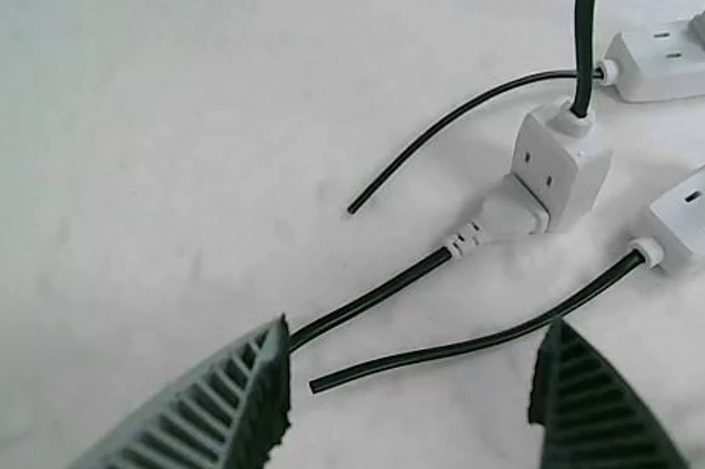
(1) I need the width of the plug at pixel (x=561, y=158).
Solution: 0.031 meters
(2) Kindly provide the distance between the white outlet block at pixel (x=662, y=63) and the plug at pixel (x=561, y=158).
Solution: 0.076 meters
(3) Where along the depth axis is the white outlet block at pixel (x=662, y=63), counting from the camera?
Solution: 0.254 meters
